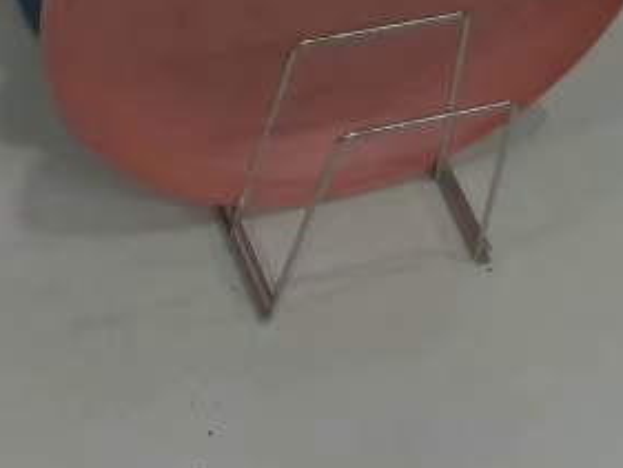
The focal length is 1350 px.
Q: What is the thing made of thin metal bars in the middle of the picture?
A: A wire rack or stand
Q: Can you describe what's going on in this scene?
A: A thin metal wire rack stands on a pale grey surface. Right behind it is a large, rounded, pinkish-red object that looks like a plate, and a bit of something dark blue shows at the top left corner. The lower part of the surface is mostly empty.
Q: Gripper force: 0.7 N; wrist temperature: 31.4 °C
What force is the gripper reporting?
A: 0.7 N
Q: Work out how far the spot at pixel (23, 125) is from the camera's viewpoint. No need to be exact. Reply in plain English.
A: In this image, the depth of the spot at pixel (23, 125) is roughly 50 cm.
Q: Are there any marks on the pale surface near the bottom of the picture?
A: Yes, there are a few tiny dark specks on it.
